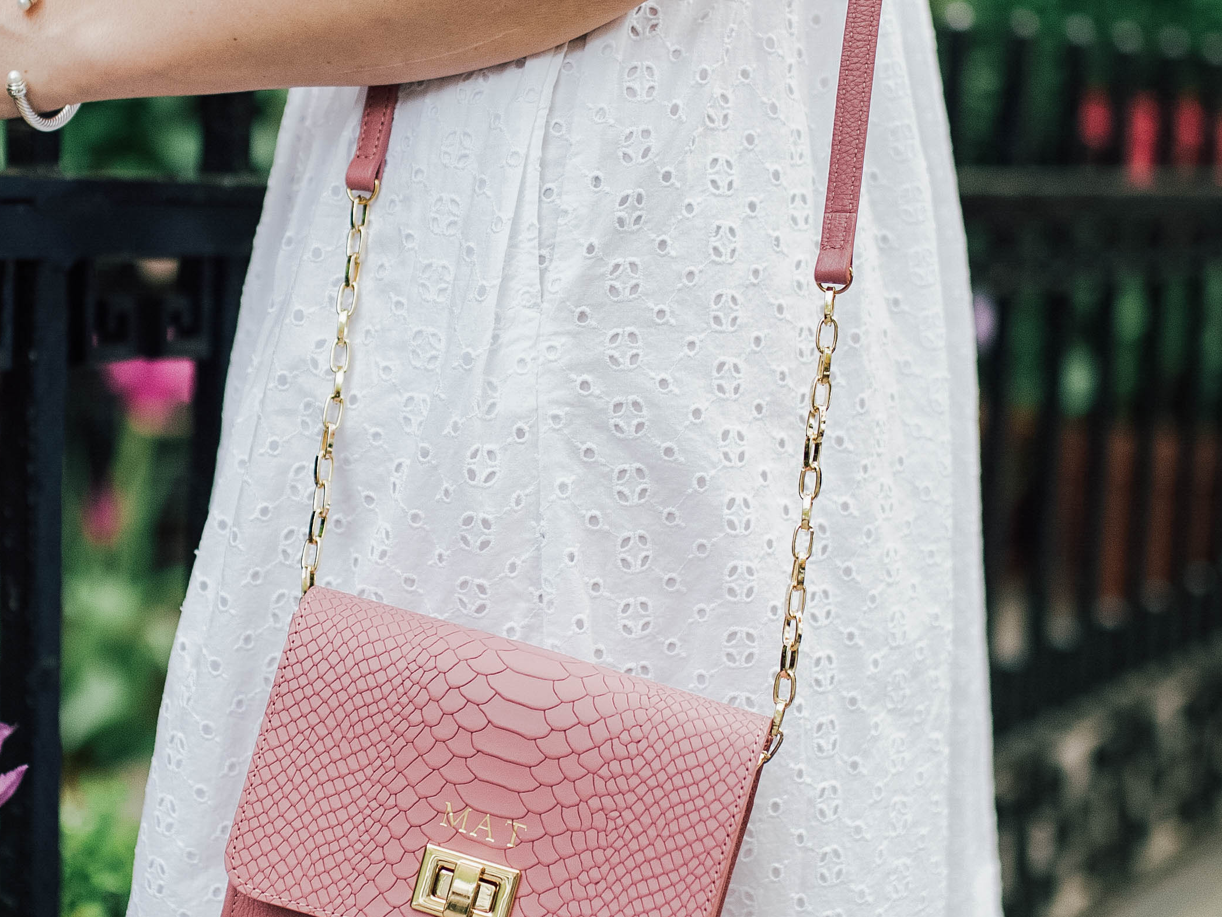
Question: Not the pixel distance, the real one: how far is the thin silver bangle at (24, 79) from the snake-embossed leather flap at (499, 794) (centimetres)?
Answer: 32.1

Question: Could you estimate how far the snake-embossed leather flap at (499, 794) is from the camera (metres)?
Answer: 1.190

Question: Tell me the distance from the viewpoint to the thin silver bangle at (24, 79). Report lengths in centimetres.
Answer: 120.8

